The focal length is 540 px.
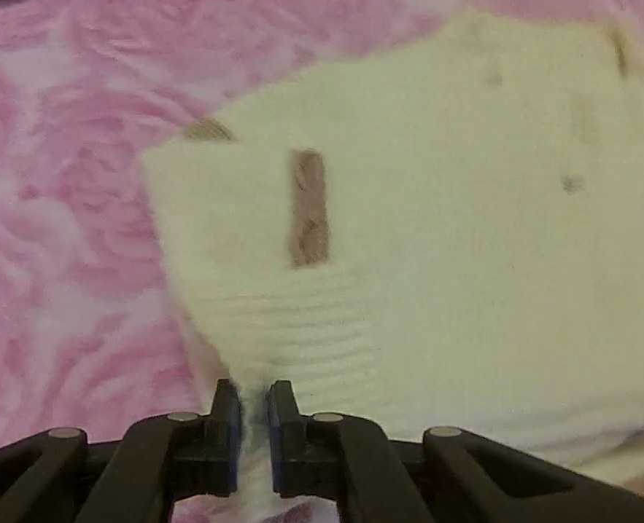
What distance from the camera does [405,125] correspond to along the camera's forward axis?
245 mm

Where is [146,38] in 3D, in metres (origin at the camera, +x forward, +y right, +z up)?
(0.301, -0.103, 0.136)

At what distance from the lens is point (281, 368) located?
177mm

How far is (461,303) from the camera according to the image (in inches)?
8.28

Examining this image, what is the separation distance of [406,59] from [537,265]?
0.133 meters

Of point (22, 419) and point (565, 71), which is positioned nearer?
point (22, 419)

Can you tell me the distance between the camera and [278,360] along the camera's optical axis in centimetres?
17.9

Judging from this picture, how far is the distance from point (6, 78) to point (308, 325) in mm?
247

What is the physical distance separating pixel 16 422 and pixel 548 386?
20.5 centimetres

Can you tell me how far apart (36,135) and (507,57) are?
275mm

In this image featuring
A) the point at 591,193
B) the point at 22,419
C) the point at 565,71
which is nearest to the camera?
the point at 22,419

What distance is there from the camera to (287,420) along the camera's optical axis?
0.375 feet

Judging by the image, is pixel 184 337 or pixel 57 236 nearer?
pixel 184 337

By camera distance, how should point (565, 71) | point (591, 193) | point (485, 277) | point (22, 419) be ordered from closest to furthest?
point (22, 419), point (485, 277), point (591, 193), point (565, 71)

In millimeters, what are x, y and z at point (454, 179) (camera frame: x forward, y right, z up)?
(237, 59, 36)

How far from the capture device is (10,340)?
7.86 inches

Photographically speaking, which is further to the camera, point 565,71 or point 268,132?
point 565,71

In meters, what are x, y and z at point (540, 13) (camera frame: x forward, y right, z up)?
(0.345, 0.161, 0.176)

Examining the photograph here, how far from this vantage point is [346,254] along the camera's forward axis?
208 mm

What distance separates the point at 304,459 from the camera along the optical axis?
102 mm

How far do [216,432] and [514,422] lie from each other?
0.418 ft

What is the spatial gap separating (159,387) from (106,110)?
0.157m

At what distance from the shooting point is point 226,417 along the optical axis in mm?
111
